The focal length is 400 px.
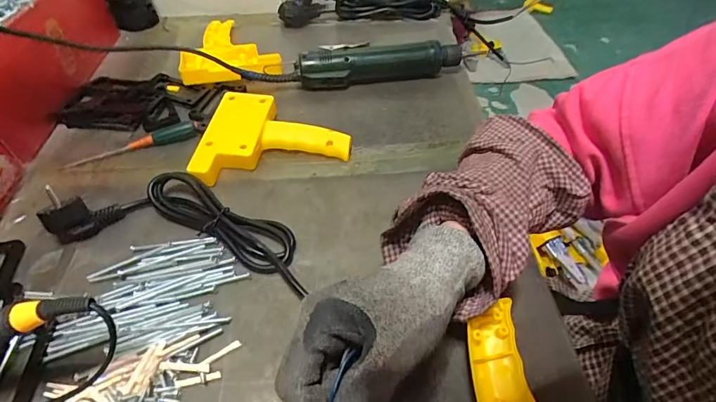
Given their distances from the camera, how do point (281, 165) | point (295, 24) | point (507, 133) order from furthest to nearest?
point (295, 24), point (281, 165), point (507, 133)

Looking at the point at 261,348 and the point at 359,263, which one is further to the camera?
the point at 359,263

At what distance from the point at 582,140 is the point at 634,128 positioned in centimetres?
4.4

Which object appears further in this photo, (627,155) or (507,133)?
(507,133)

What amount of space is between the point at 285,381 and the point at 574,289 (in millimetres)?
1138

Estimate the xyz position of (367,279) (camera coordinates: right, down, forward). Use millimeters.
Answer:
(6, 46, 235)

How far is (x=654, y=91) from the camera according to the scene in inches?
11.13

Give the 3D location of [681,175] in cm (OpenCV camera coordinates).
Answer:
(22.2, -1.8, 27.7)

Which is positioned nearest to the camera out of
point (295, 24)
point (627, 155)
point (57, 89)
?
point (627, 155)

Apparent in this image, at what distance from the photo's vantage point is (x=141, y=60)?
552mm

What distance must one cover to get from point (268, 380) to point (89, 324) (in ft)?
0.486

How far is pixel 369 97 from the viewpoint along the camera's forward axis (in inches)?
20.21

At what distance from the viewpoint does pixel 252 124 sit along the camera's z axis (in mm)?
449

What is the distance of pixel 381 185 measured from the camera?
418mm

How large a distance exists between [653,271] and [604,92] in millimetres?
139

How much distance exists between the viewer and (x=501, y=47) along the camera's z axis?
2.011 metres

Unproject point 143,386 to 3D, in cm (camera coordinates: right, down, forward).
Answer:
(-15.3, 13.2, 28.7)

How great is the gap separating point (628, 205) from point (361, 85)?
1.073 ft

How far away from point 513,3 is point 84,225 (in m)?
1.883

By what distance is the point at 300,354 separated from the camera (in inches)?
8.12

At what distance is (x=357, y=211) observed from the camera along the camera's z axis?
15.79 inches

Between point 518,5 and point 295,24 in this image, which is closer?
point 295,24

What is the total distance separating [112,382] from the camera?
11.30 inches
